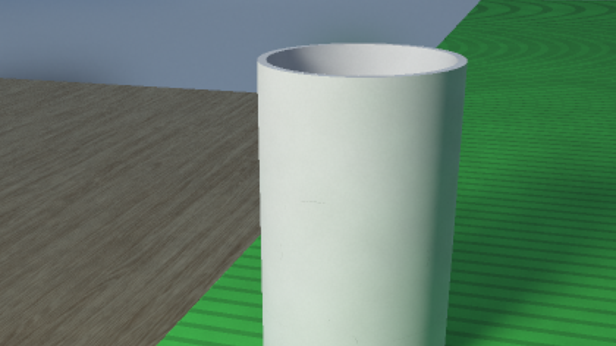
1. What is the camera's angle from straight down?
73 degrees
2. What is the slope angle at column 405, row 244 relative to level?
90 degrees
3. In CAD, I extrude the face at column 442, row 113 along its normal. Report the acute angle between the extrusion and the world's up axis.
90 degrees
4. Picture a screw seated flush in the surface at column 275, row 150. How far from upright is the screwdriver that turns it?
90 degrees
